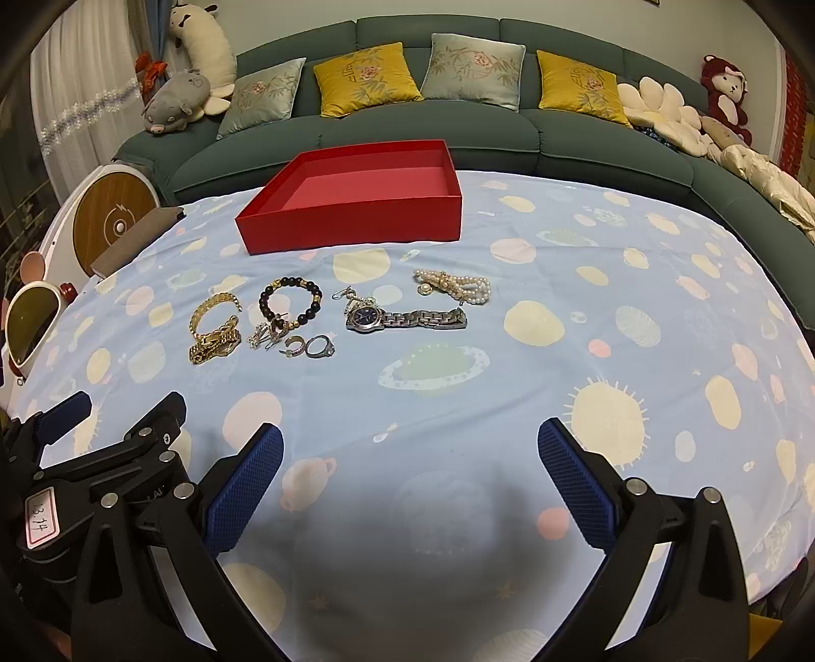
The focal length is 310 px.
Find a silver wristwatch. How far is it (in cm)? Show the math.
Pixel: (366, 318)
Edge pixels: (346, 319), (466, 319)
Apparent size = 466 − 346 = 120 px
Actual size ≈ 9.2 cm
Distance from the camera = focal length × actual size ÷ apparent size = 310 × 9.2 ÷ 120 = 23.8 cm
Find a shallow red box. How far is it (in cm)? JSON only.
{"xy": [377, 191], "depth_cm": 40.5}
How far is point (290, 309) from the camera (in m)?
0.256
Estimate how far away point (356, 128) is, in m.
0.857
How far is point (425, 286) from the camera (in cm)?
25.9
